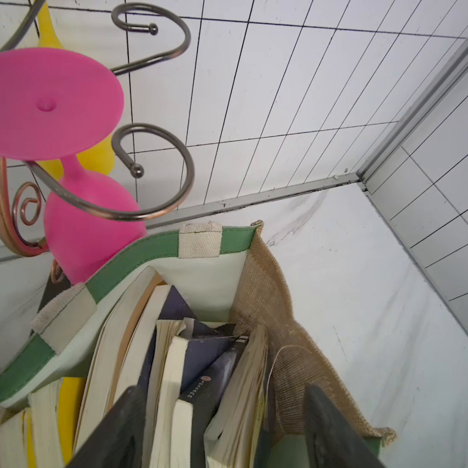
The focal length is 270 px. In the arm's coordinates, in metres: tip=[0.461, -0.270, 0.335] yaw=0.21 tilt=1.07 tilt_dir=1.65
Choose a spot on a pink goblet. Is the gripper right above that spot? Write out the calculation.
Pink goblet: pixel (35, 100)
Going straight down, the gripper lands at: (184, 414)
Gap right in the picture ~ -0.093 m
Gap up in the picture ~ 0.115 m
Picture right, in the arm's axes = (cos(yaw), sin(yaw)) = (cos(0.21), sin(0.21)) = (0.978, 0.208)
Picture up, in the arm's axes = (-sin(yaw), cos(yaw)) = (-0.208, 0.978)
Move = gap right * picture right + gap up * picture up = -0.093 * (0.978, 0.208) + 0.115 * (-0.208, 0.978) = (-0.115, 0.093) m
New position = tip + move = (0.461, -0.270) + (-0.115, 0.093) = (0.346, -0.177) m
Length of the move = sqrt((-0.115)**2 + 0.093**2) = 0.148 m
Lined up (within 0.02 m)? 0.148 >= 0.02, so no
